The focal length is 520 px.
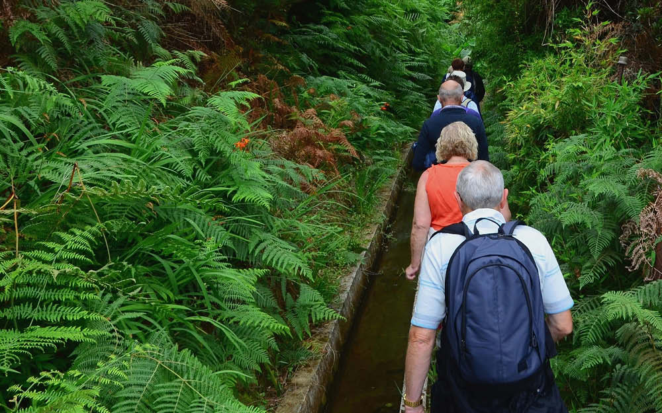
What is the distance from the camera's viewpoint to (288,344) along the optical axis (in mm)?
4211

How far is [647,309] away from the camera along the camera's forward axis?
312 cm

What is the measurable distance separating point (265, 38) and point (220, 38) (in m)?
1.72

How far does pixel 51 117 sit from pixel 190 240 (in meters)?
1.49

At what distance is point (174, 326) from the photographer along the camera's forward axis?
333cm

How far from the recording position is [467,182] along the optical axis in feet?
8.30

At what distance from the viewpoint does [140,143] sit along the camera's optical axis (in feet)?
13.2

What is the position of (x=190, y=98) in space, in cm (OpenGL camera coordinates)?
(-141, 110, -526)

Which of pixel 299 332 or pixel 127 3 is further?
pixel 127 3

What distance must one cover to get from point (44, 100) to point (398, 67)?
9.48 metres

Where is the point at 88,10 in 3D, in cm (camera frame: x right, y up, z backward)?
(-209, 169, -450)

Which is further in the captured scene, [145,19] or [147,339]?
[145,19]

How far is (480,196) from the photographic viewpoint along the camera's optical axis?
2482 millimetres

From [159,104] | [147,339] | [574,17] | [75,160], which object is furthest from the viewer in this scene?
[574,17]

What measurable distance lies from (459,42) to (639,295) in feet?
52.8

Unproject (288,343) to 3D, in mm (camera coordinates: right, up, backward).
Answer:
(-345, -1112, -4215)

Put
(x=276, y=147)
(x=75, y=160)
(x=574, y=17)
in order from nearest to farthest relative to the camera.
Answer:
(x=75, y=160) < (x=276, y=147) < (x=574, y=17)

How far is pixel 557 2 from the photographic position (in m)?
8.55

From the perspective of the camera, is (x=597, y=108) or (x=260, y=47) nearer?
(x=597, y=108)

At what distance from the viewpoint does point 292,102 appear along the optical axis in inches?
317

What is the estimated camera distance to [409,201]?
348 inches

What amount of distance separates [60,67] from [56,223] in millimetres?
2249

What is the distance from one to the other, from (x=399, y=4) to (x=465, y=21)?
1.81 meters
